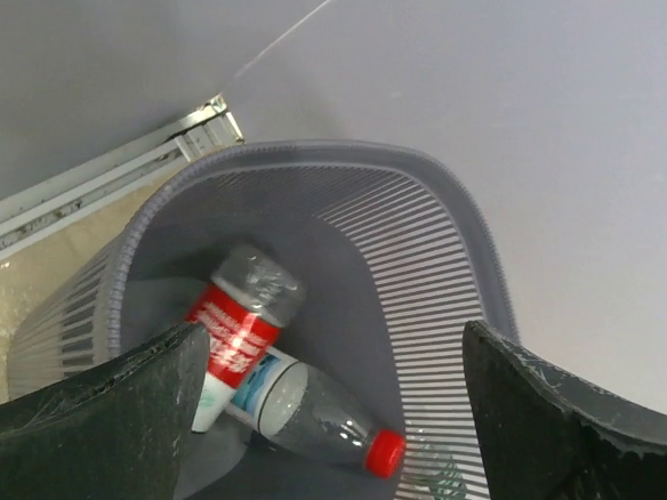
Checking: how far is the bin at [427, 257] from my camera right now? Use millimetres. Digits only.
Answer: 333
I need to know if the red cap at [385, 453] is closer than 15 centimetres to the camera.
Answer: No
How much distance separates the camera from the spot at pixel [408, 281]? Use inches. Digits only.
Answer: 13.8
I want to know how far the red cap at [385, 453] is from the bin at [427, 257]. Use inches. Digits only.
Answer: 5.8
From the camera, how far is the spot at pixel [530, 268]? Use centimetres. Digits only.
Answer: 43.7
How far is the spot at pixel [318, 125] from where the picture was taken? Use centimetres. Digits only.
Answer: 49.7
